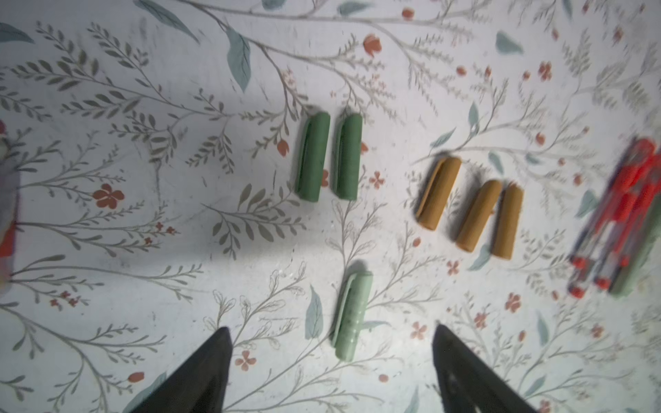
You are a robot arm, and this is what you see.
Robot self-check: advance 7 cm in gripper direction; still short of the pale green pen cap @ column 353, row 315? no
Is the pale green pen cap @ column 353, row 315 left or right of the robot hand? right
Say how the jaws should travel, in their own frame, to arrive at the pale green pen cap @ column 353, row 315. 1.5 cm right, then 4.5 cm down, then 4.7 cm forward
